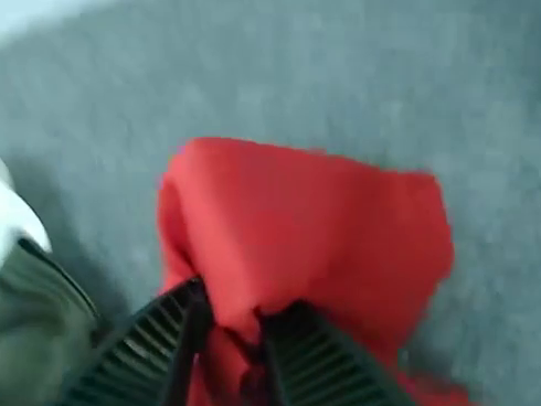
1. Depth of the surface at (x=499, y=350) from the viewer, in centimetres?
21.9
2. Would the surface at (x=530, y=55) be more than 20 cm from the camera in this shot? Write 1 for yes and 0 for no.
1
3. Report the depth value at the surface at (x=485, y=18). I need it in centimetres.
29.1
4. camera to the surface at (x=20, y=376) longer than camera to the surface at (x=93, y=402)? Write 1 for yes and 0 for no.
1
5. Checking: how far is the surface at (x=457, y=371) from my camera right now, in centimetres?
21.7
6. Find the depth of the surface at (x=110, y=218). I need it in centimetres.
27.1
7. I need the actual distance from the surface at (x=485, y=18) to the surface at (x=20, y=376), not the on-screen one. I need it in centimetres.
30.1
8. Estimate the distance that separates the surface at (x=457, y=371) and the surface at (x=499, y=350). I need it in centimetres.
2.0
